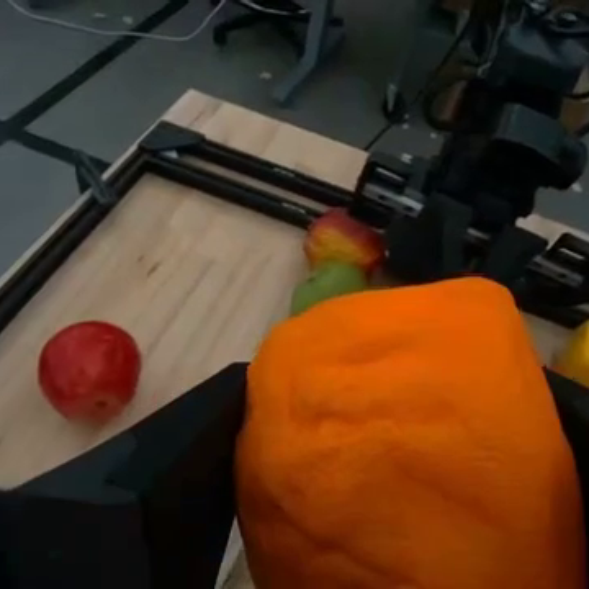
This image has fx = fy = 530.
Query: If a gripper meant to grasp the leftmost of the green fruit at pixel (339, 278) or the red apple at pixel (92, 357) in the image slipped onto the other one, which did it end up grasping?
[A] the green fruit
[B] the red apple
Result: [A] the green fruit
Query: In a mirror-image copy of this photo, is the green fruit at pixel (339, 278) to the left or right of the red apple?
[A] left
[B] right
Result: [A] left
